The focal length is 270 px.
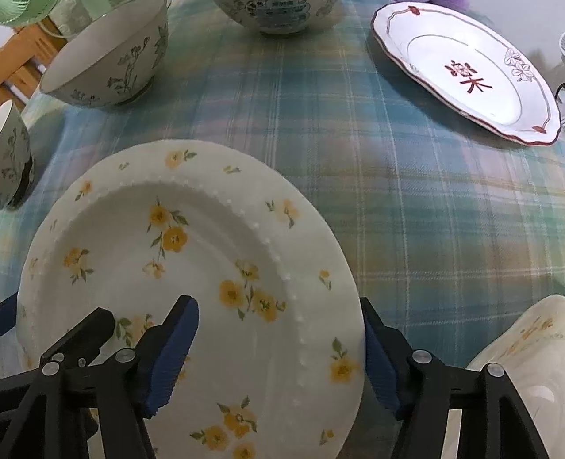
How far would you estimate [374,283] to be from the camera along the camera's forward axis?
0.430ft

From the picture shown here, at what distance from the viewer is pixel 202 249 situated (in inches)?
5.13

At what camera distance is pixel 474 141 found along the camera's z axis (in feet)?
0.498

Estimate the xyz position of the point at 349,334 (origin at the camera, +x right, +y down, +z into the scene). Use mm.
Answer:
(25, 39, 93)

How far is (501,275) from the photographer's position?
0.400 feet

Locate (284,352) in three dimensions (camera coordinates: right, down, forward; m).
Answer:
(0.001, 0.049, 0.101)

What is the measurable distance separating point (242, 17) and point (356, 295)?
0.692 feet

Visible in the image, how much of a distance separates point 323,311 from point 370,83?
0.547ft

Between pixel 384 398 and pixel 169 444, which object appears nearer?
pixel 384 398

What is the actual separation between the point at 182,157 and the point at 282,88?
0.322ft

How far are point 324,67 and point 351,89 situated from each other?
1.25 inches

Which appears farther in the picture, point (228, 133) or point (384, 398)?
point (228, 133)

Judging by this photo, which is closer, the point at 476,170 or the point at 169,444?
the point at 169,444

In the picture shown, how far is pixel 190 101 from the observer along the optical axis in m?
0.186

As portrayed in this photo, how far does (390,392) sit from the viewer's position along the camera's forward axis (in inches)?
2.75

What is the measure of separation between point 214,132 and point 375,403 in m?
0.189

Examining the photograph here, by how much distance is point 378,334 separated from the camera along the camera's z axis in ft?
0.293

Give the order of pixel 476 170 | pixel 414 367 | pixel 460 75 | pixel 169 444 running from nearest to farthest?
pixel 414 367 < pixel 169 444 < pixel 476 170 < pixel 460 75

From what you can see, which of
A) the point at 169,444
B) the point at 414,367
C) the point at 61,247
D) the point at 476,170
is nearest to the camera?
the point at 414,367

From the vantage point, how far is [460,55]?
17.5 centimetres

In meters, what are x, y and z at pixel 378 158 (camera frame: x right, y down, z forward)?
(0.058, -0.043, 0.153)

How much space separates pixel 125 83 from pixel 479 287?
0.269 metres

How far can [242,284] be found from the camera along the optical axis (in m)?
0.122
